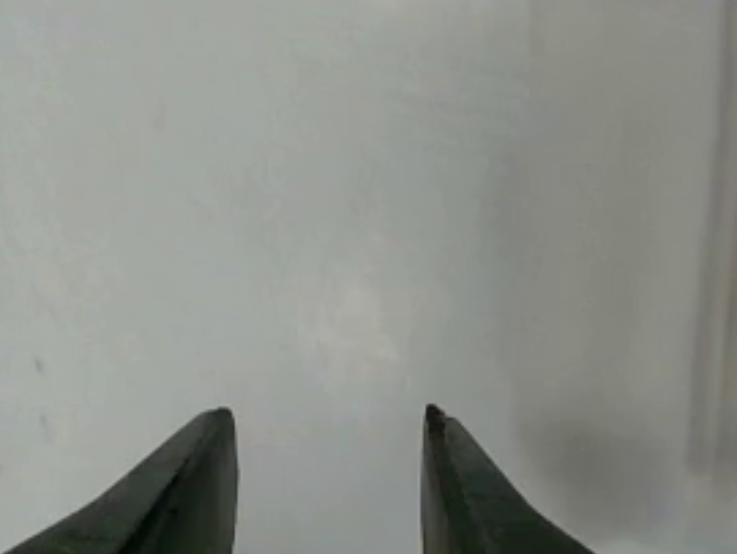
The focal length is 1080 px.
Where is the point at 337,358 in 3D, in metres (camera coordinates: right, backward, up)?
(-0.008, -0.262, -0.020)

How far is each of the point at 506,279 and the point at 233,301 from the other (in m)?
0.07

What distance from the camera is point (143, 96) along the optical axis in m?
0.27

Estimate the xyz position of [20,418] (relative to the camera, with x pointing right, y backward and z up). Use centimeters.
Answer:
(-9.9, -30.3, -4.0)

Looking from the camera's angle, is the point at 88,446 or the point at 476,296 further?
the point at 88,446

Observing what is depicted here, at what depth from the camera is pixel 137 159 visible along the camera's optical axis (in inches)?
10.84

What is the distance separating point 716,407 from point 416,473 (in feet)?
0.24

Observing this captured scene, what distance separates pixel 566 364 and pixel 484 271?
0.091ft

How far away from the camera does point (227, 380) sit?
0.28 meters

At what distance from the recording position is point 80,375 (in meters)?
0.29

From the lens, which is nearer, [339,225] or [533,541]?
[533,541]

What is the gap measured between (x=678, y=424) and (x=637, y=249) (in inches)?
1.54

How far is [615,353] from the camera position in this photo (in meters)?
0.24

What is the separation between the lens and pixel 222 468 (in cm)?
14.5

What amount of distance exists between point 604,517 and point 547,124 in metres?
0.09

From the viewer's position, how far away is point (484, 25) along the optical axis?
0.24 meters

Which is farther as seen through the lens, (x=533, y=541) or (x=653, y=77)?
(x=653, y=77)

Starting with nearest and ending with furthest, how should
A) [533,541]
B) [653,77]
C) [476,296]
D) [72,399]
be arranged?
[533,541], [653,77], [476,296], [72,399]

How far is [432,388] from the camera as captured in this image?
0.25 meters

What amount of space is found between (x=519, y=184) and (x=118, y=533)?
15.7 centimetres

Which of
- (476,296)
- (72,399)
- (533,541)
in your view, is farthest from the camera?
(72,399)

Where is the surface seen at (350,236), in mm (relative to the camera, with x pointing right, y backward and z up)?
(-4, -256, 10)

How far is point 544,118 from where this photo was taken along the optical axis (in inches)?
9.24
